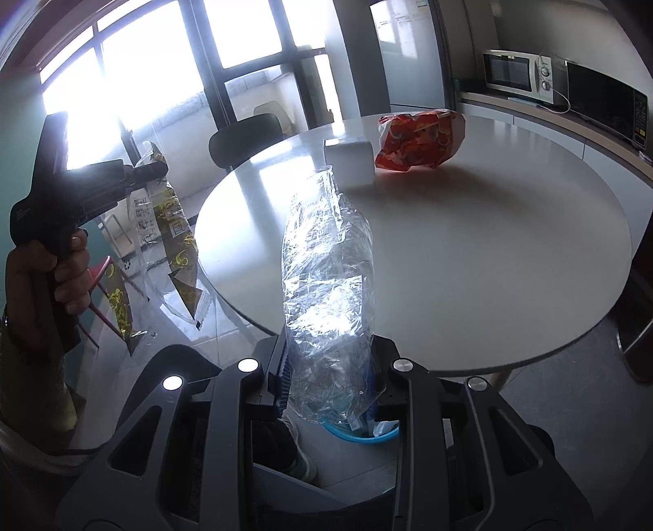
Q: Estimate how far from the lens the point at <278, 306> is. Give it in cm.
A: roughly 17.8 cm
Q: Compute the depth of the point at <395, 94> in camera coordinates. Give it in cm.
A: roughly 132.0 cm
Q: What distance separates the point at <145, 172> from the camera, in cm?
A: roughly 19.5 cm
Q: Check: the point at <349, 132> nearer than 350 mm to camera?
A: nope
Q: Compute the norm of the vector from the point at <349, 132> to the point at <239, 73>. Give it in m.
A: roughly 1.650 m
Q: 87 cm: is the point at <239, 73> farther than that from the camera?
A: yep
